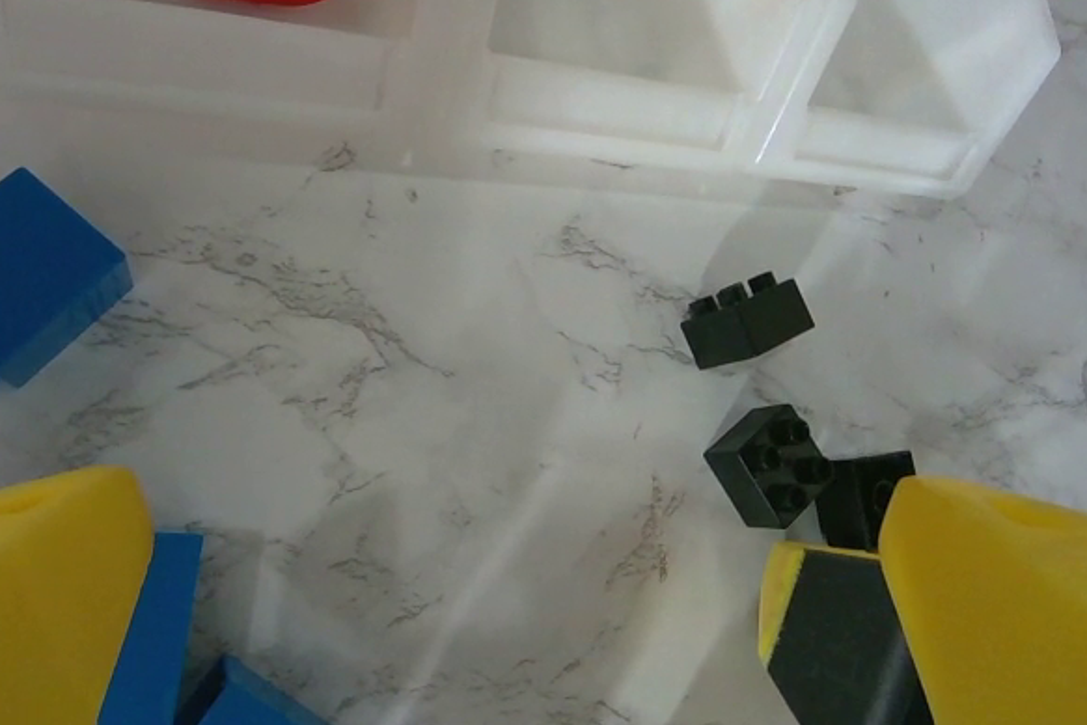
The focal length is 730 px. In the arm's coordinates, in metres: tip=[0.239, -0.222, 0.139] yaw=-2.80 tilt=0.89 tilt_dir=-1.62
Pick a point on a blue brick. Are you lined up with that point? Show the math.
Blue brick: at (12, 276)
Where the gripper would land if lowered straight down: (322, 499)
Error right in the picture ≈ -0.080 m
Error up in the picture ≈ 0.047 m
Picture right, in the arm's axes = (cos(yaw), sin(yaw)) = (cos(-2.80), sin(-2.80)) = (-0.942, -0.335)
Picture up, in the arm's axes = (-sin(yaw), cos(yaw)) = (0.335, -0.942)
Move = error right × picture right + error up × picture up = -0.080 × (-0.942, -0.335) + 0.047 × (0.335, -0.942) = (0.091, -0.017) m
Goal = tip + move = (0.239, -0.222) + (0.091, -0.017) = (0.330, -0.239) m
Length of the move = √(0.091² + (-0.017)²) = 0.093 m
Lined up (within 0.02 m)? 0.093 ≥ 0.02, so no
